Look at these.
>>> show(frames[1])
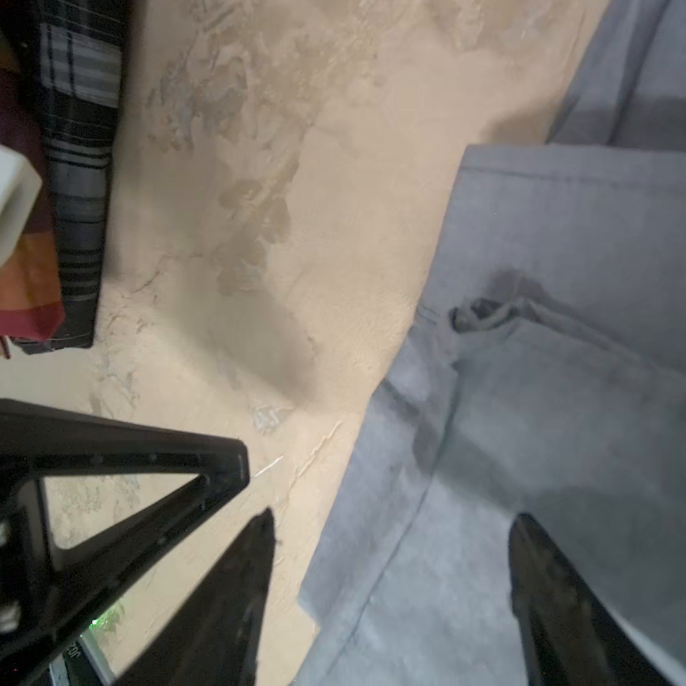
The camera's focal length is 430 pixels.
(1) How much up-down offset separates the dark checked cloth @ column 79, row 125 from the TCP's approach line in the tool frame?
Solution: 2.5 inches up
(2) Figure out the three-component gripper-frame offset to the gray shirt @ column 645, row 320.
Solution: 2.2 inches right, 1.7 inches up and 0.7 inches forward
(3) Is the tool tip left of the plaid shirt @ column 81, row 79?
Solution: no
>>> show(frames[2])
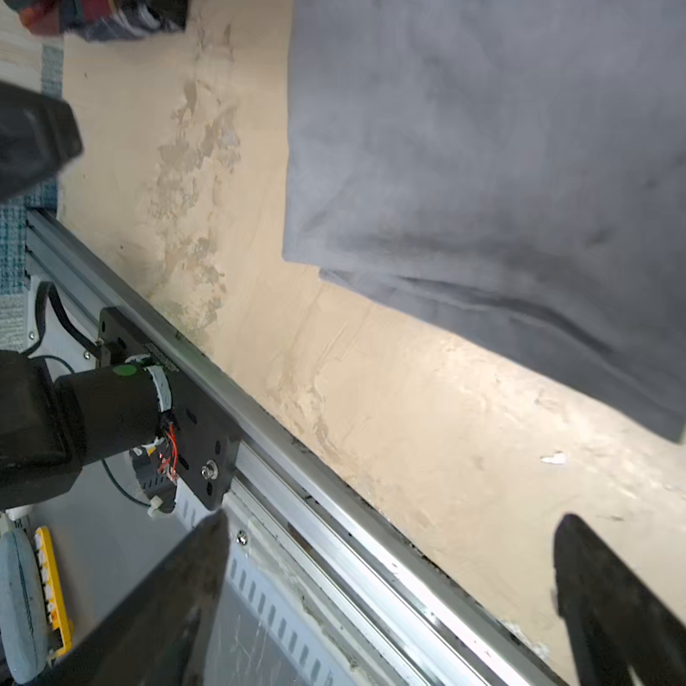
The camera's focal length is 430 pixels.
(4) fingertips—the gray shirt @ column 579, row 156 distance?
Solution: around 4.5 inches
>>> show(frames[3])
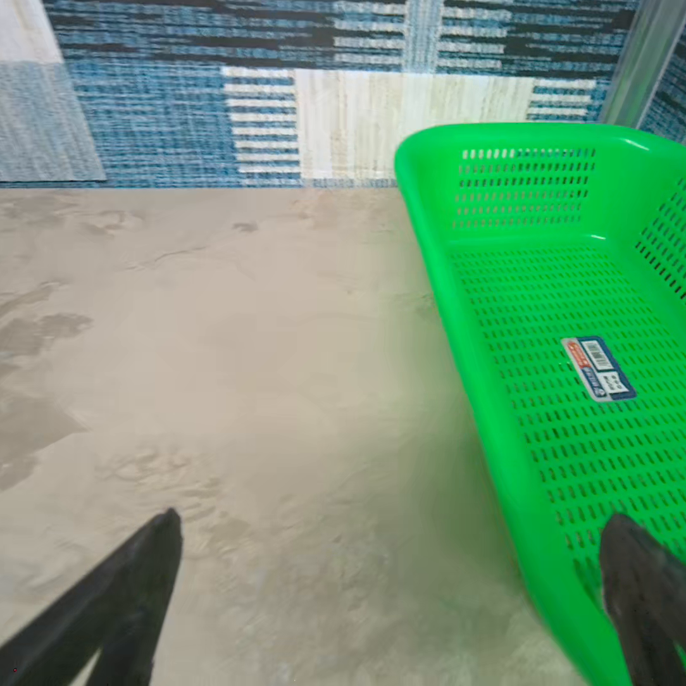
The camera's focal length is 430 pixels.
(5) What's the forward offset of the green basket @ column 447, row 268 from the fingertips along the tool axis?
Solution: around 6.1 inches
